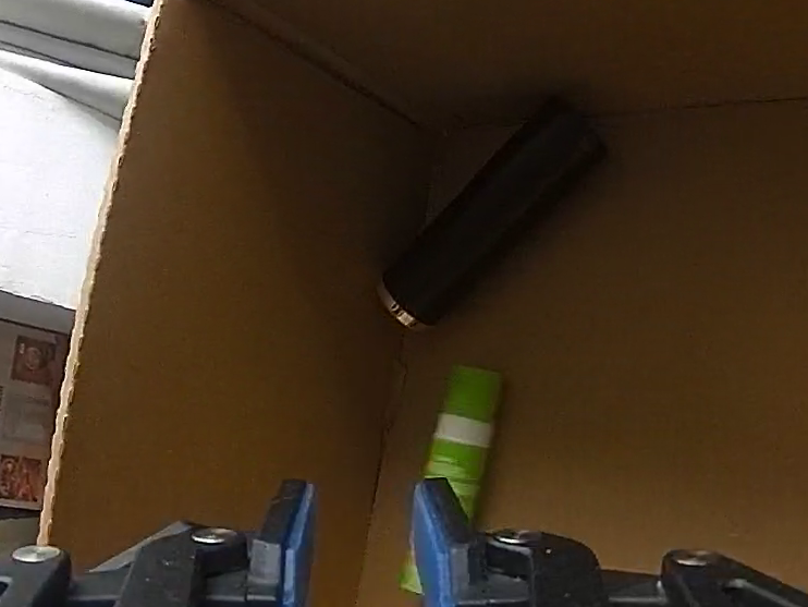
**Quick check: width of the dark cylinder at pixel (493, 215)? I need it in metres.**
0.024

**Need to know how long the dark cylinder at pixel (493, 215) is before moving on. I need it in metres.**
0.089

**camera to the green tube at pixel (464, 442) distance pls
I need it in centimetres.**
23.9

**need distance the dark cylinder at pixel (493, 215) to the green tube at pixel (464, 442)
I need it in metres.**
0.069

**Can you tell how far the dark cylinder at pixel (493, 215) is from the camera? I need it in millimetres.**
244

